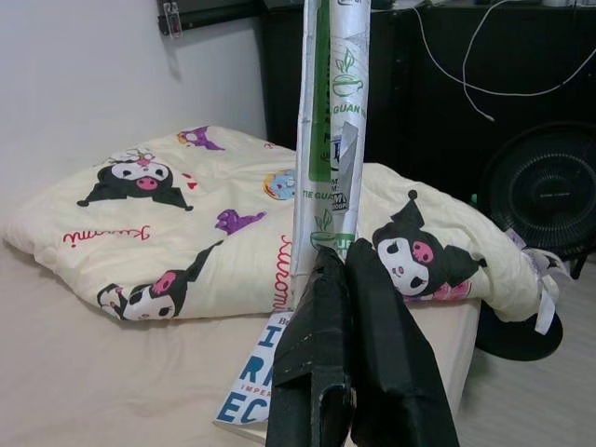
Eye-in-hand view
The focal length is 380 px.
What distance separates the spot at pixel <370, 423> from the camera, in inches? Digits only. 2.5
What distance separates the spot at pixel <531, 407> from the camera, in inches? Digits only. 38.3
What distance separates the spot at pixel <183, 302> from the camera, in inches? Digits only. 23.2
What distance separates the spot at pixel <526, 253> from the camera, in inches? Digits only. 26.5
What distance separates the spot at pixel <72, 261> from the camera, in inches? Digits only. 25.9
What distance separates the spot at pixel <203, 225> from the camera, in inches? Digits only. 30.1
